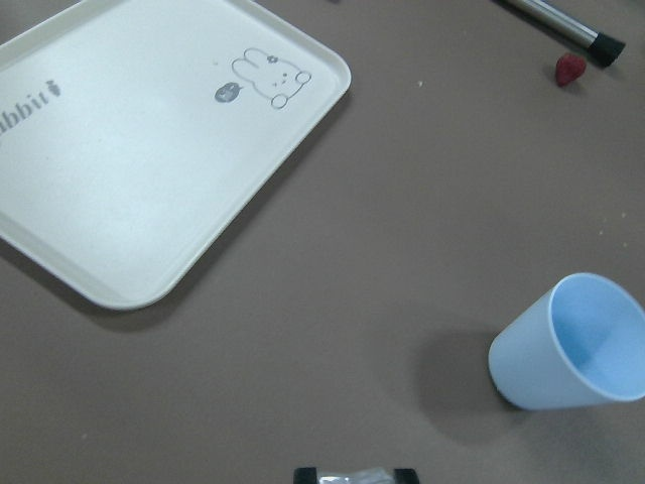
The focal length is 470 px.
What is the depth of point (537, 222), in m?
0.426
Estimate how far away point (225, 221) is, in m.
0.332
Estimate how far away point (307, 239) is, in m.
0.352
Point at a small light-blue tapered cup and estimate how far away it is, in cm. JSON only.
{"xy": [558, 355], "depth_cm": 26.5}
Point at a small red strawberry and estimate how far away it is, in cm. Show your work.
Pixel: (569, 68)
Opposite edges: (562, 57), (575, 79)
Apparent span = sqrt((575 - 562)**2 + (79 - 57)**2) = 26 px
Actual span ~ 3.0 cm
Distance from the camera = focal length * actual span / apparent span = 470 * 3.0 / 26 = 54.2 cm
